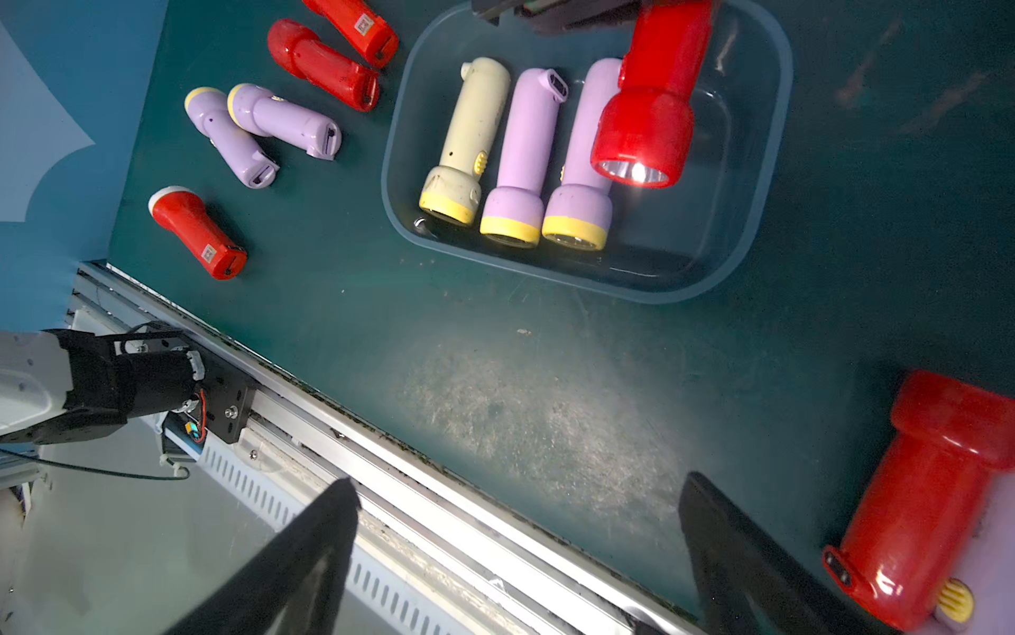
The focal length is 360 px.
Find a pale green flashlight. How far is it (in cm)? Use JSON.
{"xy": [466, 144], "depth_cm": 27.8}
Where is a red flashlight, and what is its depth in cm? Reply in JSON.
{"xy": [654, 104], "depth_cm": 17.0}
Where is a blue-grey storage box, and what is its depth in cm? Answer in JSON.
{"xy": [770, 165], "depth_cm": 18.3}
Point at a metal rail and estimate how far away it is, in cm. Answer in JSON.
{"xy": [394, 456], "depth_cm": 32.3}
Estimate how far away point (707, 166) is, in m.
0.252
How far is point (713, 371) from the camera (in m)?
0.243
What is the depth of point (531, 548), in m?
0.276
